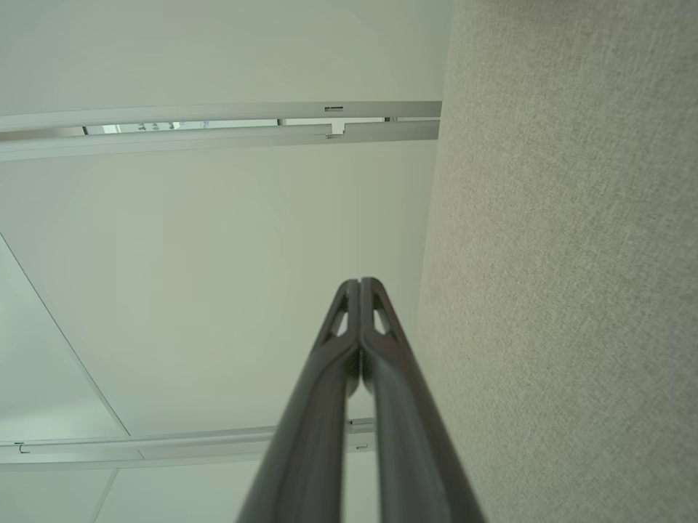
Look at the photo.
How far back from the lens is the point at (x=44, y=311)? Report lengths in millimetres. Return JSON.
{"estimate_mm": 916}
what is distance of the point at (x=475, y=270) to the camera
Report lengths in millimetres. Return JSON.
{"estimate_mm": 307}
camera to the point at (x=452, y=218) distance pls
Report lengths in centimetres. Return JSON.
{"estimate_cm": 36.6}
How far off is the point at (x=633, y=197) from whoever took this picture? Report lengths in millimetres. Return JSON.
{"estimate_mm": 150}
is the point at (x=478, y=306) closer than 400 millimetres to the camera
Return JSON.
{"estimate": true}
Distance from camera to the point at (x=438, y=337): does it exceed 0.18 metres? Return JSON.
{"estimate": true}
